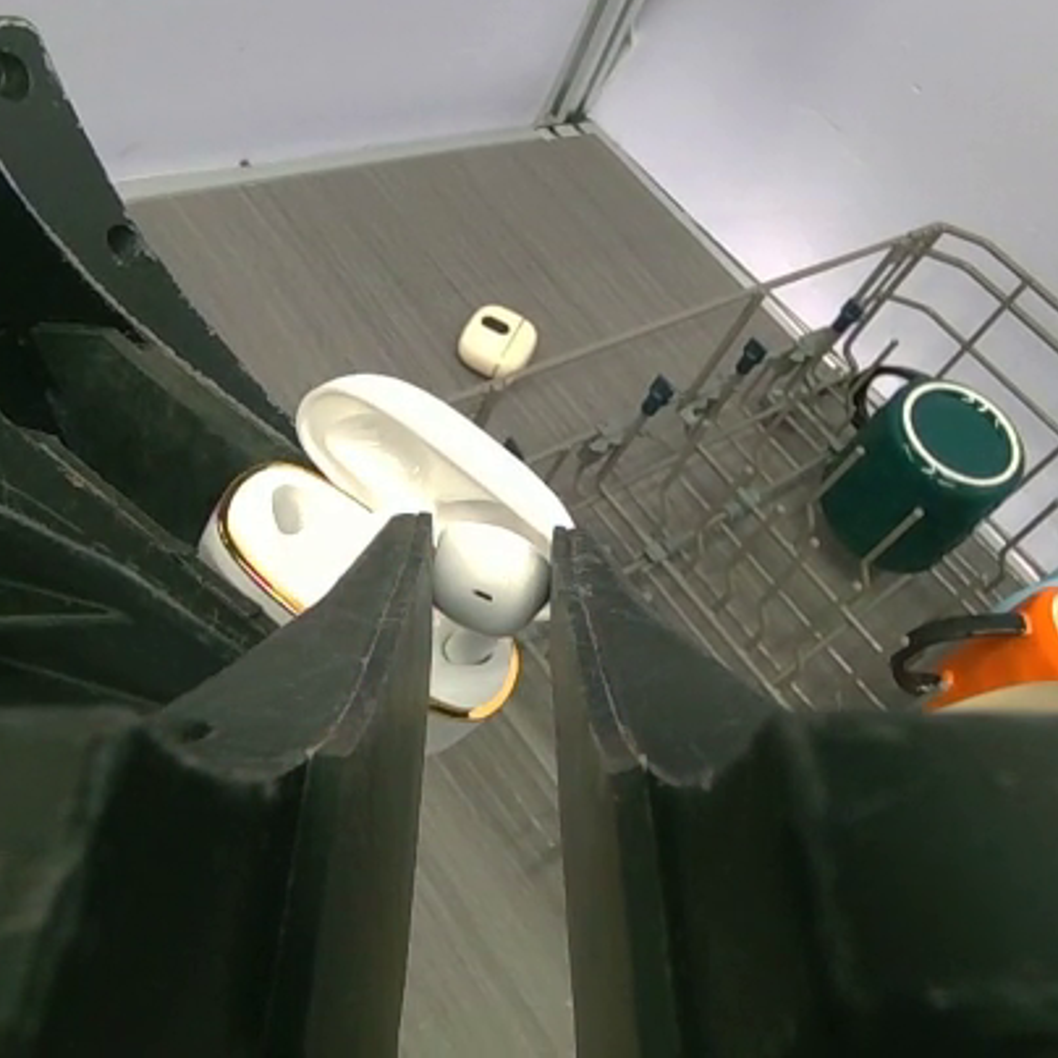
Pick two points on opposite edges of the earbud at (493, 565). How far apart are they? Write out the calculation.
Actual span ≈ 1.5 cm
Edge pixels: (480, 631), (501, 528)
Span in the image = √((501 − 480)² + (631 − 528)²) = 105 px
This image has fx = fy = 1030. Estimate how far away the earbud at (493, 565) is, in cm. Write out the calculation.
Distance = focal length × actual span / span in the image = 1030 × 1.5 / 105 = 14.7 cm
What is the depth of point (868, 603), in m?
0.600
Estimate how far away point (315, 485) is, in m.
0.165
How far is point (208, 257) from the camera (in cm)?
62.6
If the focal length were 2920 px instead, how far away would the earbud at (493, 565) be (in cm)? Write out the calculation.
Distance = focal length × actual span / span in the image = 2920 × 1.5 / 105 = 41.7 cm
